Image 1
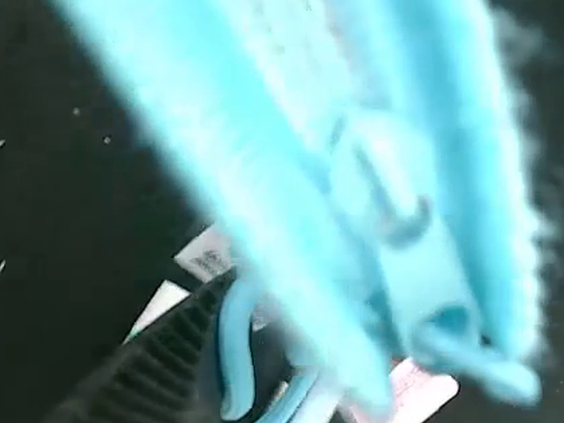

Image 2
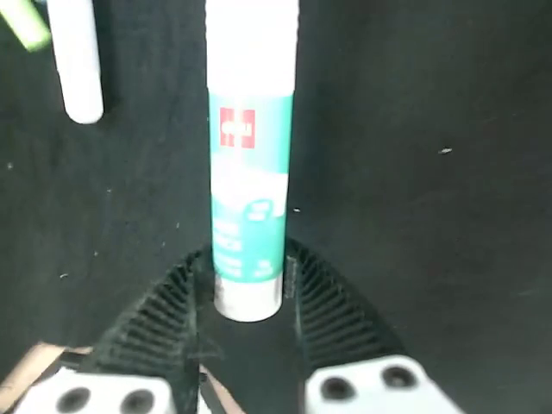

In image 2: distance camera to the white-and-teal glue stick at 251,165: 10 cm.
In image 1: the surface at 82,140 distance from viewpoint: 22 cm.
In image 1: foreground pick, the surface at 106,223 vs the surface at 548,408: The surface at 106,223.
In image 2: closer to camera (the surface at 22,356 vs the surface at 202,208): The surface at 202,208.
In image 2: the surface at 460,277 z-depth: 17 cm.
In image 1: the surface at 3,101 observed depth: 21 cm.
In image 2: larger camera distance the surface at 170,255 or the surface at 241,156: The surface at 170,255.
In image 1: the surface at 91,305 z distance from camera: 22 cm.
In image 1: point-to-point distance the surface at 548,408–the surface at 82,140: 25 cm.
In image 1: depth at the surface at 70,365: 22 cm.
